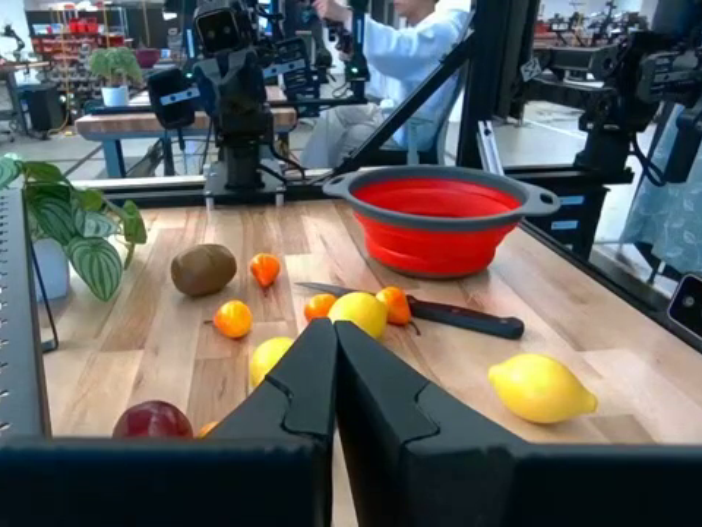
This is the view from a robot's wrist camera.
Does the brownish-green oval fruit lie left or right of the jaws? Answer in JSON.
Answer: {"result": "left"}
Does the knife lie left or right of the jaws? Answer in JSON.
Answer: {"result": "right"}
From the tips of the fingers, how far forward along the approach axis is the knife, in m? Answer in JSON.
Answer: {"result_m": 0.287}
What forward distance along the approach axis separates the fingertips from the brownish-green oval fruit, in m? Answer in JSON.
Answer: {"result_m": 0.367}
